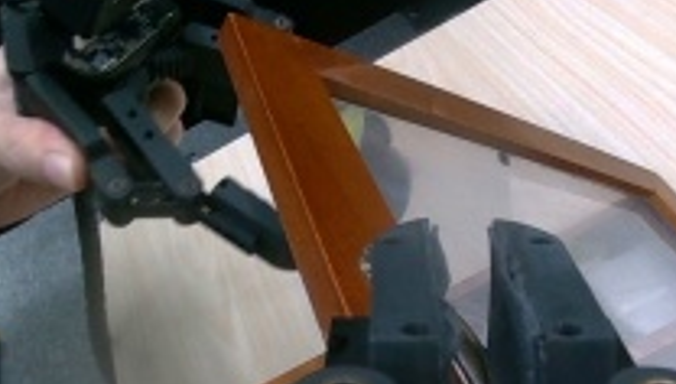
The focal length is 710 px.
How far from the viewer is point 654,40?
0.434 metres

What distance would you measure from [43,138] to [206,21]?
0.077 m

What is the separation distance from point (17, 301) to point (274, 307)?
1.452 m

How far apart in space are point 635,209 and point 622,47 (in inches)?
7.10

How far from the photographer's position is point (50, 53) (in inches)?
9.96

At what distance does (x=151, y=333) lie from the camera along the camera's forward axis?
0.431 m

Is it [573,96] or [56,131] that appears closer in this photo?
[56,131]

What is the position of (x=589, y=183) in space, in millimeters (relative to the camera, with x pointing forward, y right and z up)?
(299, 109, 4)

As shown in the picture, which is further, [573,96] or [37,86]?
[573,96]

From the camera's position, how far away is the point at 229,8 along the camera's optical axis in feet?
0.927

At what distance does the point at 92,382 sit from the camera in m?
1.404

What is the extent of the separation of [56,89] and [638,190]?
0.241 meters

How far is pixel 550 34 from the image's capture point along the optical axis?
0.477 meters

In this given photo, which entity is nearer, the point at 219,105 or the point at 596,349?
the point at 596,349

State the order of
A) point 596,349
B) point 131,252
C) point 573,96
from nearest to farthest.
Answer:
point 596,349 < point 573,96 < point 131,252

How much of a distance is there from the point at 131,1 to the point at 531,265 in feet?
0.684

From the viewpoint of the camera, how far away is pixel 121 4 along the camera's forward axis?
0.255 metres

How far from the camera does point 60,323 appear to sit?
1.560 m

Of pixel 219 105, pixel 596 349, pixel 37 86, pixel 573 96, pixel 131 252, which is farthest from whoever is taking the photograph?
pixel 131 252

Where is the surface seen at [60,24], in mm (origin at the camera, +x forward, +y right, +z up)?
(253, -94, 57)

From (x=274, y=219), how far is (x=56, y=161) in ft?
0.244

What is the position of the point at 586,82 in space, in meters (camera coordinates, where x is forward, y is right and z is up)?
(0.432, 0.155, 0.068)

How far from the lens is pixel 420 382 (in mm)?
78
